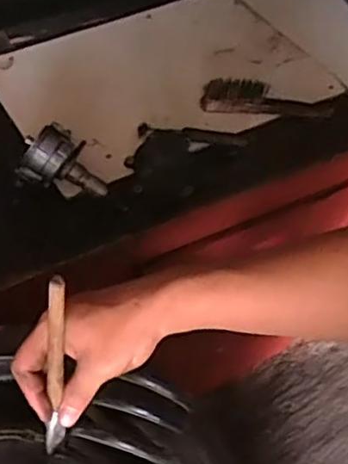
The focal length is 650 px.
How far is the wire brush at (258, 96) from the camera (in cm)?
105.6
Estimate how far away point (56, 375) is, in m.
0.458
